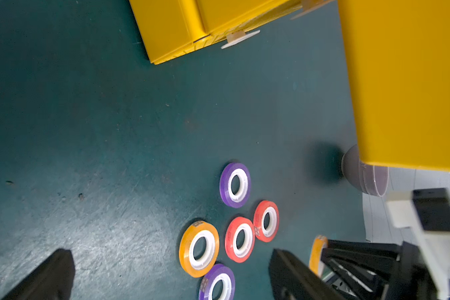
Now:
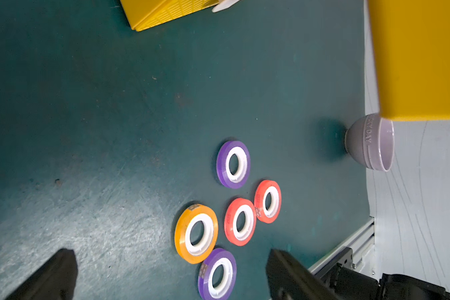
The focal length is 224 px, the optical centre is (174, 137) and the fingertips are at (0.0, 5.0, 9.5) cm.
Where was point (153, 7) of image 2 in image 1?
[172, 49]
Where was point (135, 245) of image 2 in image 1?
[144, 257]
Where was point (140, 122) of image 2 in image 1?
[153, 144]
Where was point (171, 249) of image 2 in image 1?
[175, 262]
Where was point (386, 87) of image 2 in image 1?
[362, 138]
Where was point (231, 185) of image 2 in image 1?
[232, 205]
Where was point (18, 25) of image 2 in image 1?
[57, 60]
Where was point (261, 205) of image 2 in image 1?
[260, 224]
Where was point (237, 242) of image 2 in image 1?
[237, 259]
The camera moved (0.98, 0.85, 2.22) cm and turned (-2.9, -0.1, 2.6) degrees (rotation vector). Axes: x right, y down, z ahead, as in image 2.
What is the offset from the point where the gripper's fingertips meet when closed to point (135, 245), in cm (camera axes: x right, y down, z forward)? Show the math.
Same point in image 1: (144, 257)
Lens distortion: small
Corrected for the turn = (144, 257) rotated by (2.9, 0.1, -2.6) degrees = (150, 244)
Parallax in x = 150 - 135 = 15 px
Pixels from centre = 150 - 174 = -24 px
Depth = (focal length * move right - pixels from centre * move ahead) / parallax = (224 * 0.98 - (-24) * 2.22) / 15 = (219.52 - (-53.28)) / 15 = 272.8 / 15 = 18.2 cm
Right of the camera ~ -3.1 cm
Down from the camera ~ 8.3 cm
From the fingertips = (right, down, depth) - fingertips = (-3.1, 8.3, 18.2) - (0.0, 5.0, 9.5) = (-3.1, 3.3, 8.7) cm
Between the fingers? no
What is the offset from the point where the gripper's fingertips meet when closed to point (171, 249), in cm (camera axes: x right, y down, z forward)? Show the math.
Same point in image 1: (175, 262)
Lens distortion: small
Corrected for the turn = (175, 262) rotated by (2.9, 0.1, -2.6) degrees = (181, 247)
Parallax in x = 181 - 171 = 10 px
Pixels from centre = 181 - 174 = 7 px
Depth = (focal length * move right - pixels from centre * move ahead) / parallax = (224 * 0.98 - 7 * 2.22) / 10 = (219.52 - 15.54) / 10 = 203.98 / 10 = 20.4 cm
Right of the camera ~ -0.3 cm
Down from the camera ~ 9.6 cm
From the fingertips = (right, down, depth) - fingertips = (-0.3, 9.6, 20.4) - (0.0, 5.0, 9.5) = (-0.3, 4.6, 10.9) cm
Between the fingers? no
